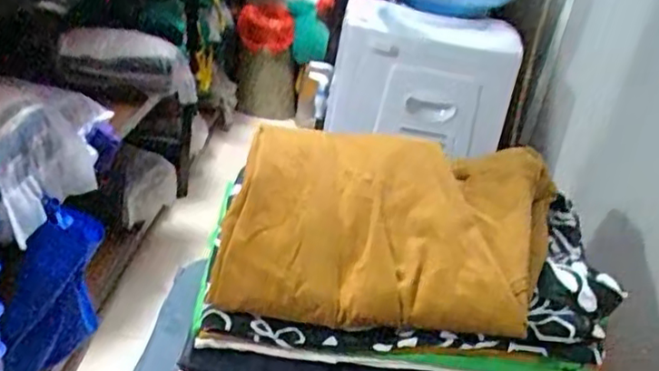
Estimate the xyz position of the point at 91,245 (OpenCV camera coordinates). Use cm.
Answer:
(-54.1, 13.5, 140.3)

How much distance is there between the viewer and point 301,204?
567mm

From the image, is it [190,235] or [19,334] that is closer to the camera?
[19,334]

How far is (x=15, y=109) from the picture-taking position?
125.1cm

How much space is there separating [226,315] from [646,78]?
80.1 centimetres

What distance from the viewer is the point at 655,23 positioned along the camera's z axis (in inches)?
34.33

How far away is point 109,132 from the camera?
1673 millimetres

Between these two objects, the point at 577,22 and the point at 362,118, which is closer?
the point at 577,22

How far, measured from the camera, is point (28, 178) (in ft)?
4.195

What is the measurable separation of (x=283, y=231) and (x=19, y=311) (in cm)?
98.9

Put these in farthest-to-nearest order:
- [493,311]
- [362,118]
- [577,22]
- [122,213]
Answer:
[122,213]
[362,118]
[577,22]
[493,311]

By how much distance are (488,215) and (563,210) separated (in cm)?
14.8

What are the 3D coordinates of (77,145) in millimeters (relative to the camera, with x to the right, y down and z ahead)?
(-594, -93, 1458)

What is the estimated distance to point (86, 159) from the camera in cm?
149.5

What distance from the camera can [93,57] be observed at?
223.1 cm

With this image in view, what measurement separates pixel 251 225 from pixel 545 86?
0.714 meters

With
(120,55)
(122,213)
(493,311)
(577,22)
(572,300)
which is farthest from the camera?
(122,213)

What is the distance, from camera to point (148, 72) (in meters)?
2.147

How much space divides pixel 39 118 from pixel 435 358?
3.709 feet

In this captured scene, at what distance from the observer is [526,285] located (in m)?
0.526

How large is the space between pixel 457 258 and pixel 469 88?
1.430 feet

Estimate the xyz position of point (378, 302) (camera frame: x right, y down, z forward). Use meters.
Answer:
(0.040, 0.097, 0.515)

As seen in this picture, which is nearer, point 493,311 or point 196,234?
point 493,311
